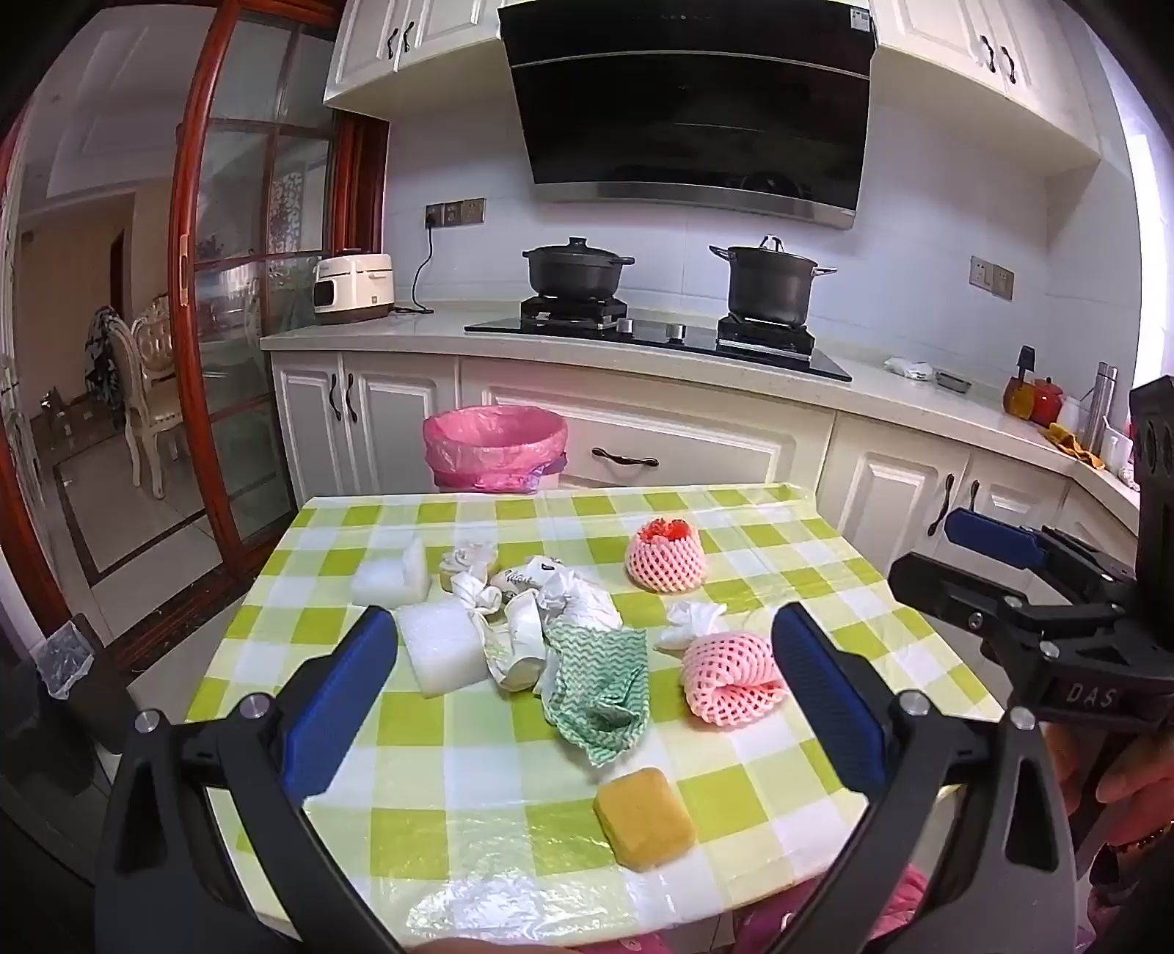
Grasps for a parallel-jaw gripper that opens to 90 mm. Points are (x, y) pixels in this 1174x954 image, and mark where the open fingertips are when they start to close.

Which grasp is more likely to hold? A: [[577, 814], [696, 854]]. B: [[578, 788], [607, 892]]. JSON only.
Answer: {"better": "A", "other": "slips"}

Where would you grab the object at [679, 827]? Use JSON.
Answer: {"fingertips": [[588, 842], [685, 801]]}

